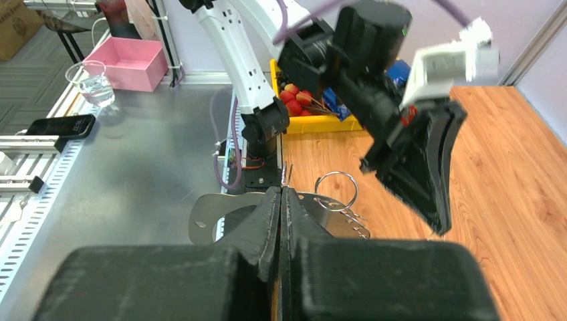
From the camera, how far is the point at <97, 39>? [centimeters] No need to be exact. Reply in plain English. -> Looks like 104 cm.
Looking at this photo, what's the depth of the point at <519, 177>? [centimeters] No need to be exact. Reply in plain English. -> It's 64 cm away.
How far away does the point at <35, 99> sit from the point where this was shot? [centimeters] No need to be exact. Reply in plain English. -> 197 cm from the camera.
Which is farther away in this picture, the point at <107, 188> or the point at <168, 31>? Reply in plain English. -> It's the point at <168, 31>.
